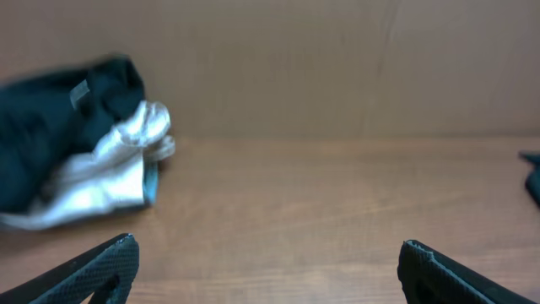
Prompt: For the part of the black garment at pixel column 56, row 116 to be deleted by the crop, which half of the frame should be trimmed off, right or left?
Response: Left.

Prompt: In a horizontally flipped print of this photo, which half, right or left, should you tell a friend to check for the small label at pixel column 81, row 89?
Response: Right.

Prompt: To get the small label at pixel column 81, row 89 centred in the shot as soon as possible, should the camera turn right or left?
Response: Left.

